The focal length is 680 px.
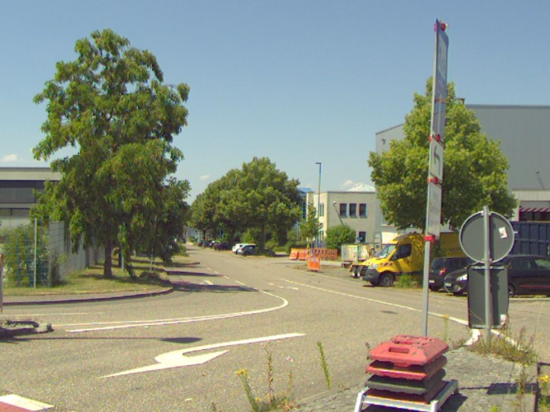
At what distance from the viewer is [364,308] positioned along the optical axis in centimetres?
1579

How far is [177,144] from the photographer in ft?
77.0

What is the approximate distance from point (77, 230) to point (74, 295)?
7778 mm

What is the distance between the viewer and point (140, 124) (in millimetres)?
24055

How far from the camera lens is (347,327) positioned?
11053 millimetres

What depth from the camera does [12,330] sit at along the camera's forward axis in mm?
8153

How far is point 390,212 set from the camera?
3273 centimetres

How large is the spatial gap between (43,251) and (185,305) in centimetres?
998

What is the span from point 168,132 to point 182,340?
64.8ft

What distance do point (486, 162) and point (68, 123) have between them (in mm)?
18749

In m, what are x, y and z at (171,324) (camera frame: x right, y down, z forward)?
(-1.58, 1.72, 10.12)

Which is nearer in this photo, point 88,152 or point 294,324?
point 294,324

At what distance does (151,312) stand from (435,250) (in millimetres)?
23329

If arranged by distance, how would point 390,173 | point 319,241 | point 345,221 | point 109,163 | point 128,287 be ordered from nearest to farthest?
point 128,287 → point 109,163 → point 390,173 → point 319,241 → point 345,221

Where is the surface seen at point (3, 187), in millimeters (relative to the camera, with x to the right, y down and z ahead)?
(-31641, -2159, 75649)

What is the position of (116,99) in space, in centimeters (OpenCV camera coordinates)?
(-576, -371, 2414)

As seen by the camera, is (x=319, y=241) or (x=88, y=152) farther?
(x=319, y=241)

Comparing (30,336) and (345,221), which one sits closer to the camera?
(30,336)

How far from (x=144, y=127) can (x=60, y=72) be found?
13.2 feet

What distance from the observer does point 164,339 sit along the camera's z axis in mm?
8250

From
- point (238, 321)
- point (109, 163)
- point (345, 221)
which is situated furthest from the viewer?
point (345, 221)

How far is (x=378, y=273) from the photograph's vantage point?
3466cm

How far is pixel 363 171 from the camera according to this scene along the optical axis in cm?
3354
